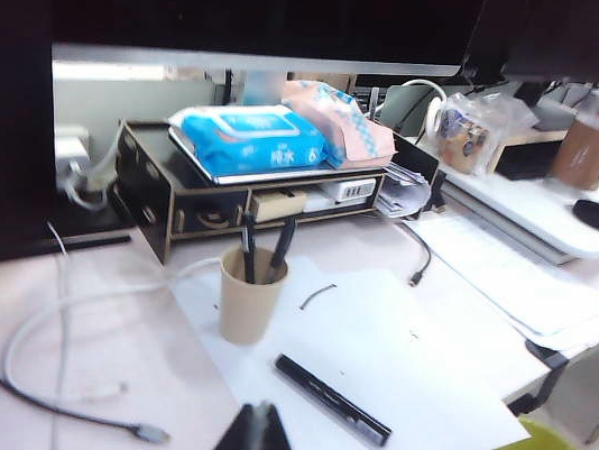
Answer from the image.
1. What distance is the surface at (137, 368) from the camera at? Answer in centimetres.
51.5 centimetres
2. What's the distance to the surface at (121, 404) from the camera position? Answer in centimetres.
47.7 centimetres
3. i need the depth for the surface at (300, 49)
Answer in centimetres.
67.5 centimetres
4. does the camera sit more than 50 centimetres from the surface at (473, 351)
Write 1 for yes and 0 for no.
1
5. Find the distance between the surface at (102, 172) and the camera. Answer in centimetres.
79.3 centimetres
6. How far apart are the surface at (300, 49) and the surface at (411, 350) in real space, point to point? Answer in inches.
16.3 inches
